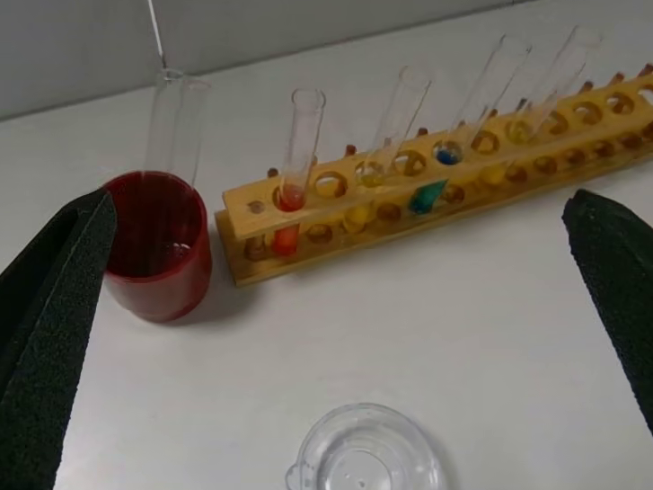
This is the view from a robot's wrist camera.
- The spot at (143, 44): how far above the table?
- ~56mm.
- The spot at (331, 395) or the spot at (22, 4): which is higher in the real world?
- The spot at (22, 4).
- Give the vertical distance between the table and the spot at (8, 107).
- ~18mm.
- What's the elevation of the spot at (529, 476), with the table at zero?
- ~0mm.
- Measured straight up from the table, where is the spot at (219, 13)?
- ~72mm.
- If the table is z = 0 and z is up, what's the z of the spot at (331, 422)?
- ~15mm.
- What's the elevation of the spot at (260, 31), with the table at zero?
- ~42mm.
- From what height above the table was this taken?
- ~420mm.
